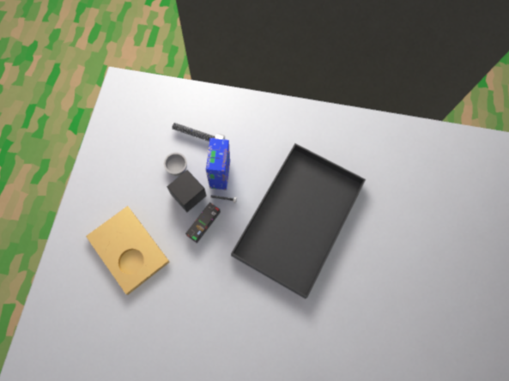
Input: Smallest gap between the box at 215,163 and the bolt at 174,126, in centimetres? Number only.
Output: 1.4
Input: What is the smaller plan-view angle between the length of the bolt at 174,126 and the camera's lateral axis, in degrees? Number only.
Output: 19
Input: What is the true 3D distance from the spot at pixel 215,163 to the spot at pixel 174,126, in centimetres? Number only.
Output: 12.4
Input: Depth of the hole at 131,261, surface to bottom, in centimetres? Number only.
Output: 0.9
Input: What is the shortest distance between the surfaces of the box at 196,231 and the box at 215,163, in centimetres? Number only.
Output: 2.5
